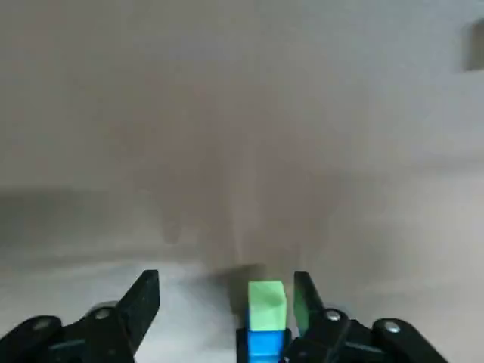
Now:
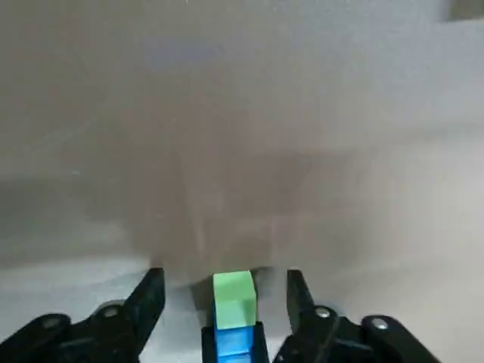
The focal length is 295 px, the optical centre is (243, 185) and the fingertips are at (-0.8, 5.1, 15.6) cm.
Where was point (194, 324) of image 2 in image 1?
[229, 326]
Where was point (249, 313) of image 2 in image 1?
[279, 319]
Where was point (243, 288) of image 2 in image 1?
[274, 296]
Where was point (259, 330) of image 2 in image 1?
[288, 335]
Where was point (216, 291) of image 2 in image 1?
[250, 297]
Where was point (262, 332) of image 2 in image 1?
[290, 337]
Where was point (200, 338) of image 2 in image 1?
[234, 338]
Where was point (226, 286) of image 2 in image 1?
[259, 293]
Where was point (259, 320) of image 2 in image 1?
[287, 326]
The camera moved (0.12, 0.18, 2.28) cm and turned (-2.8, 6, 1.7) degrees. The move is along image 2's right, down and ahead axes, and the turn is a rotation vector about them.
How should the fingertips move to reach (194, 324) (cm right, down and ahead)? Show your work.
Match in image 1: (229, 326)
Lens distortion: small, but there's too little parallax to triangulate reliably
Estimated depth ≈ 16.5 cm
Right of the camera = (x - centre x) * depth / focal length = (194 - 243) * 16.5 / 295 = -2.7 cm
Down from the camera = (y - centre y) * depth / focal length = (324 - 185) * 16.5 / 295 = 7.8 cm
Offset = (right, down, depth) - fingertips = (-2.7, 7.8, 16.5) - (-0.8, 5.1, 15.6) = (-1.9, 2.7, 0.9) cm
Between the fingers? no
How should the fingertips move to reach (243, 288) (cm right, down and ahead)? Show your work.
Match in image 1: (274, 296)
Lens distortion: small
Corrected for the turn = (274, 296) rotated by (2.8, -6, -1.7) degrees = (246, 279)
Shift in y = 279 - 288 = -9 px, too small to triangulate
Estimated depth ≈ 14.3 cm
Right of the camera = (x - centre x) * depth / focal length = (243 - 243) * 14.3 / 295 = 0.0 cm
Down from the camera = (y - centre y) * depth / focal length = (288 - 185) * 14.3 / 295 = 5.0 cm
Offset = (right, down, depth) - fingertips = (0.0, 5.0, 14.3) - (-0.8, 5.1, 15.6) = (0.8, -0.1, -1.3) cm
Between the fingers? yes
